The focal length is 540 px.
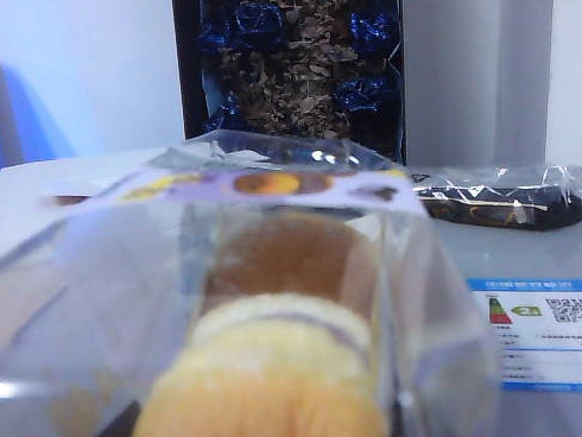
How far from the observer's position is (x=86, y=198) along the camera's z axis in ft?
1.09

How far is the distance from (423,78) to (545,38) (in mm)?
199

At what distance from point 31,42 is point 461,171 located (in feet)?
1.86

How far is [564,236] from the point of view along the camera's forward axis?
23.6cm

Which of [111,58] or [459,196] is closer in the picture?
[459,196]

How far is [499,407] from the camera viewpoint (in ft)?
0.45

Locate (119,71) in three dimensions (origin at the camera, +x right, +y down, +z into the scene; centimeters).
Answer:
(-20.6, -17.7, 66.4)

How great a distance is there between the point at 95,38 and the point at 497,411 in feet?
2.12

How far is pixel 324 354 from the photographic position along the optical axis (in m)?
0.06

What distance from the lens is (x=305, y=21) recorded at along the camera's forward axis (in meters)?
0.52

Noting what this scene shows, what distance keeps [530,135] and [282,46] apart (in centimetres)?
24.9

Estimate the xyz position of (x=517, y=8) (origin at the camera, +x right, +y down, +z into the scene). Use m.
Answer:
(0.219, -0.203, 0.502)

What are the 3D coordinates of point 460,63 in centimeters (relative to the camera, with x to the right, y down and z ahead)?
(19.3, -17.7, 59.8)

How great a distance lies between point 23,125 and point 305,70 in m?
0.40

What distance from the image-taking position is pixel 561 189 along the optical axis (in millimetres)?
251

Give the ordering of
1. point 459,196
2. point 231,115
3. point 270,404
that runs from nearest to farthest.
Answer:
point 270,404 → point 459,196 → point 231,115

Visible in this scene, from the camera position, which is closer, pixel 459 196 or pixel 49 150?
pixel 459 196

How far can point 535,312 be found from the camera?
0.18 m

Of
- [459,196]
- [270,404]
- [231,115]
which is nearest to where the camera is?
[270,404]

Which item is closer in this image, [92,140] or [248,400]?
[248,400]

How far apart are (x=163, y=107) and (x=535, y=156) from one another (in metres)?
0.43

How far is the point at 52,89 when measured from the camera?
684 mm

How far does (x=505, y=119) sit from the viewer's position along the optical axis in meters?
0.57
